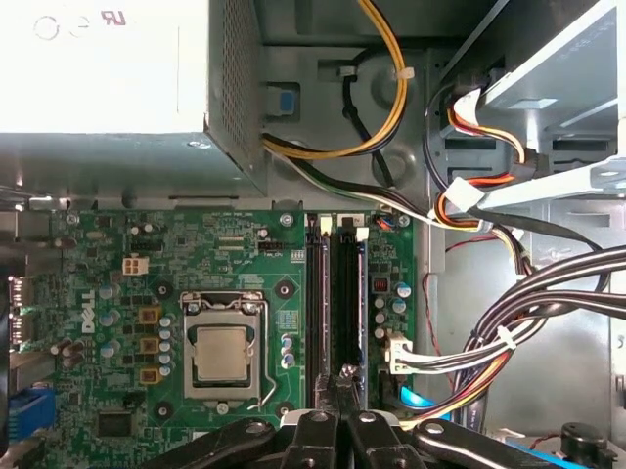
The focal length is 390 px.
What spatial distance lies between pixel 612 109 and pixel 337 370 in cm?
20.4

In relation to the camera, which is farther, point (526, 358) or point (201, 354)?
point (526, 358)

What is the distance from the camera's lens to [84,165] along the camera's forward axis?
0.471 feet

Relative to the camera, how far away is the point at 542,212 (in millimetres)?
187

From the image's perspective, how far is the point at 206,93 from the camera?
99 millimetres

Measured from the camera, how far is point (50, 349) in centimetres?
23.5

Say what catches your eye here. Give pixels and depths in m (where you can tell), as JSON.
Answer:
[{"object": "green motherboard", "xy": [127, 293], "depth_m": 0.239}, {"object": "processor socket", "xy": [221, 347], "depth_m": 0.233}, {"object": "bundled cables", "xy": [509, 322]}]

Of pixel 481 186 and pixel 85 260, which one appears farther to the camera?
pixel 85 260

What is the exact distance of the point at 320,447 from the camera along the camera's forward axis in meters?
0.088

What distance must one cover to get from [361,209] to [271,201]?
0.190 feet

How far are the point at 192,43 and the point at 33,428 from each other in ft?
0.787

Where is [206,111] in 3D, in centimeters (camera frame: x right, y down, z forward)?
(-2.7, -3.3, 9.9)

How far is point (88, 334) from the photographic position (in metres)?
0.238

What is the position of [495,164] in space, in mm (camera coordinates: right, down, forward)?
(118, -49, 249)

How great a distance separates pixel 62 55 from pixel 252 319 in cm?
17.0

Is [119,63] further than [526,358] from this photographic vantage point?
No

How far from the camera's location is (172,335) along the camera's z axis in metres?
0.236

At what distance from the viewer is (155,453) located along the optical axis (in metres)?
0.238
